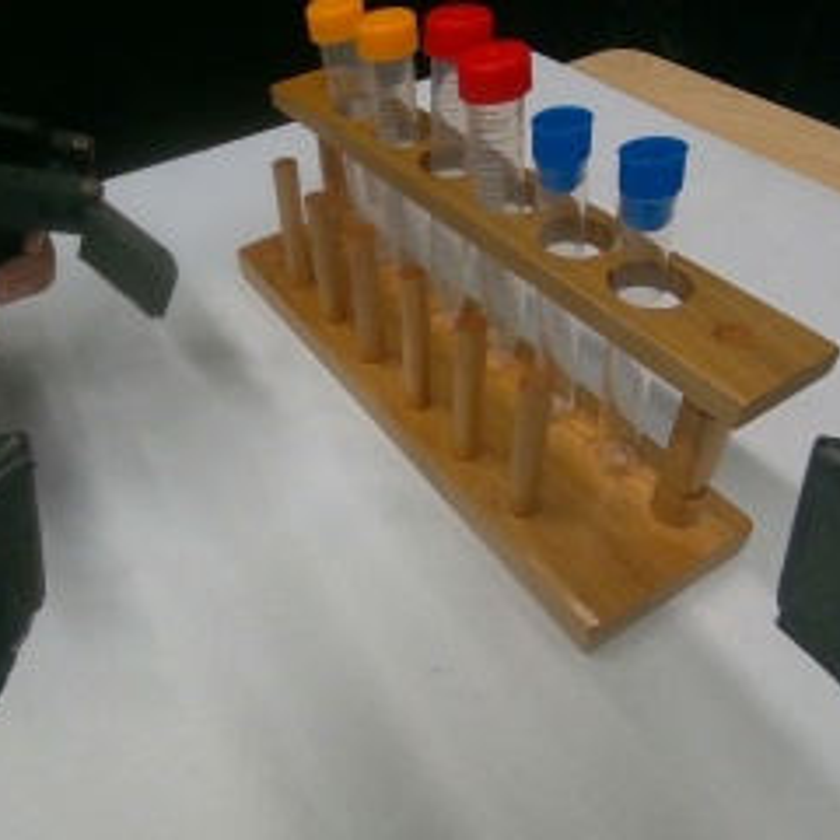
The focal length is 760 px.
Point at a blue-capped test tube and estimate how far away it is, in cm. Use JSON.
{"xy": [656, 155], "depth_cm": 18.6}
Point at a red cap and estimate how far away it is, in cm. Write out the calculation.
Position in the image: (495, 64)
Opposite edges: (460, 71), (530, 71)
Span in pixels = 530 - 460 = 70 px
True span ≈ 1.9 cm
Depth = focal length × true span / span in pixels = 760 × 1.9 / 70 = 20.6 cm
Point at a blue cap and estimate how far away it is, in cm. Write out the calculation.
Position in the image: (561, 124)
Opposite edges: (563, 106), (563, 190)
Span in pixels = 190 - 106 = 84 px
True span ≈ 2.2 cm
Depth = focal length × true span / span in pixels = 760 × 2.2 / 84 = 19.9 cm
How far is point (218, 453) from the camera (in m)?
0.297
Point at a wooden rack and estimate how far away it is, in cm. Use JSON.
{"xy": [607, 537], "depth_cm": 23.5}
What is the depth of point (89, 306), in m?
0.374
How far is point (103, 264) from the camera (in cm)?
27.4
